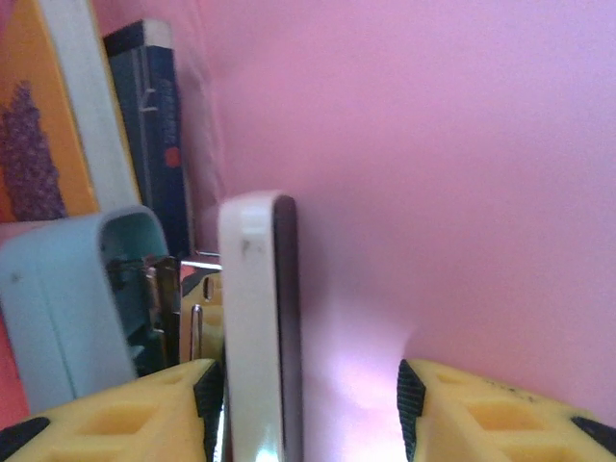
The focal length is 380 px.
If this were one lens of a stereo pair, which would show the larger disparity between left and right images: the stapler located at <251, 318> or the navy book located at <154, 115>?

the stapler

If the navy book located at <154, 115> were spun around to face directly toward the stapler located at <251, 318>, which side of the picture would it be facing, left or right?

right

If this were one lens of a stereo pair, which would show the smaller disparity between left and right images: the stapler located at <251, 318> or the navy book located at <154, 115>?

the navy book

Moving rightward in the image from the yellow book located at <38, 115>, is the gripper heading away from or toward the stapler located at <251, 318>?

toward

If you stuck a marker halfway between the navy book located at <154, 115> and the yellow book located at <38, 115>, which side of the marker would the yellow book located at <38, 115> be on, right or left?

left

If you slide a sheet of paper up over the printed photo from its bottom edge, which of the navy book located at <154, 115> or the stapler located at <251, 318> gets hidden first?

the stapler

